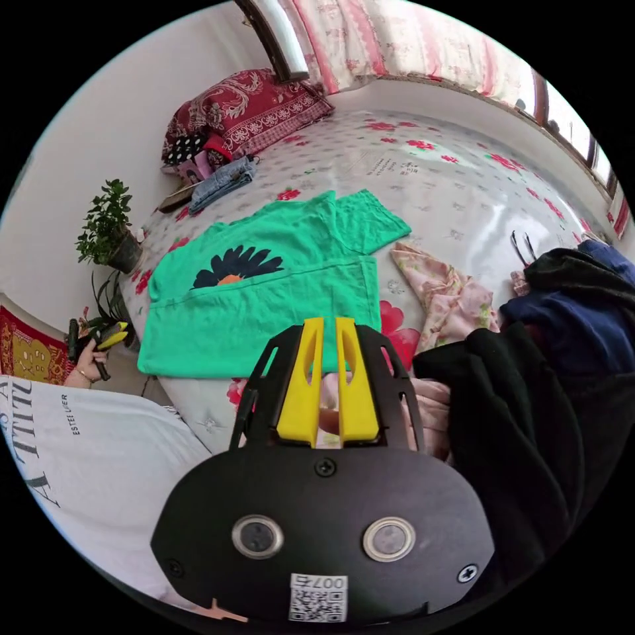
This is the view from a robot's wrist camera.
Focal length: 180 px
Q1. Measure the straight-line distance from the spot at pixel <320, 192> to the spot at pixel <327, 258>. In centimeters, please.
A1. Approximately 33.9 cm.

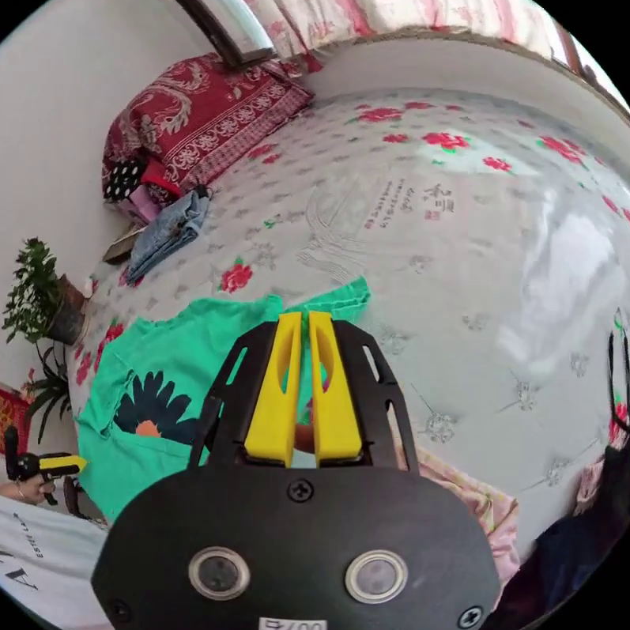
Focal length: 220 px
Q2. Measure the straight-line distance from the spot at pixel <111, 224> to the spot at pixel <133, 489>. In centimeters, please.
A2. Approximately 154.6 cm.

